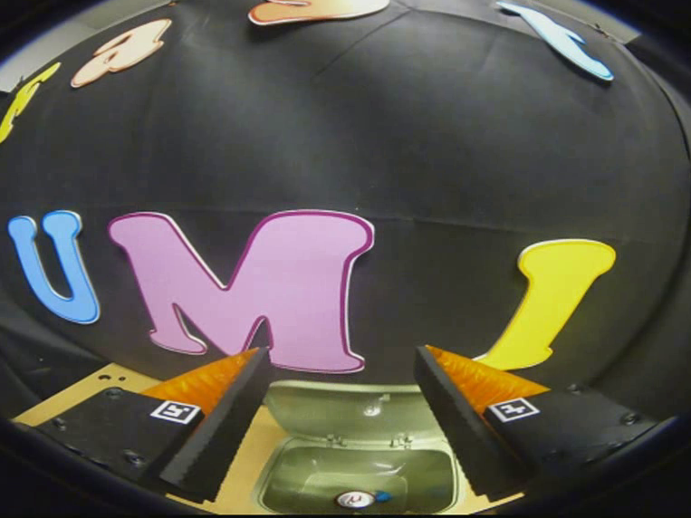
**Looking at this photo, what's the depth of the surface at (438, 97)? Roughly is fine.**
Depth: 25 cm.

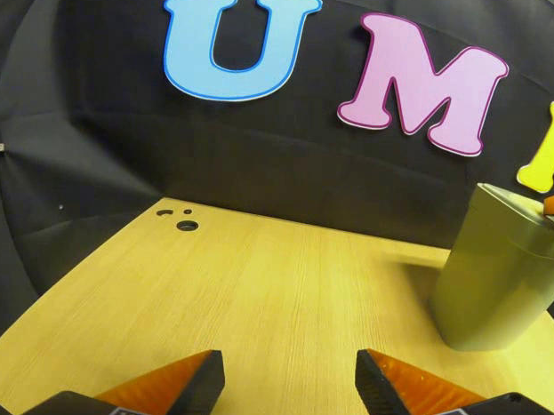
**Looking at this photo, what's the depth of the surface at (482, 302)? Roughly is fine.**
Depth: 34 cm.

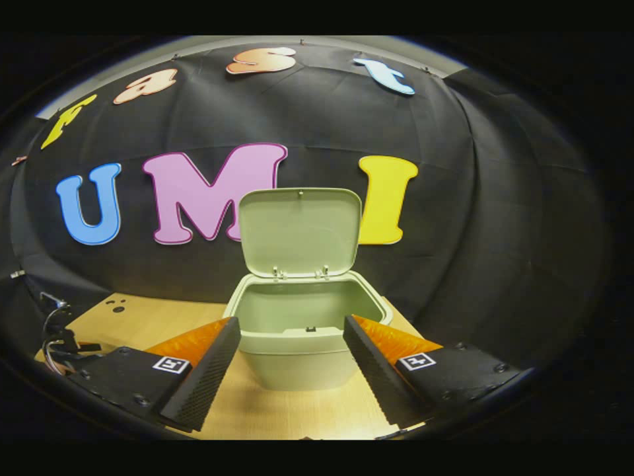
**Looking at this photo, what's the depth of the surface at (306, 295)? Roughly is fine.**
Depth: 42 cm.

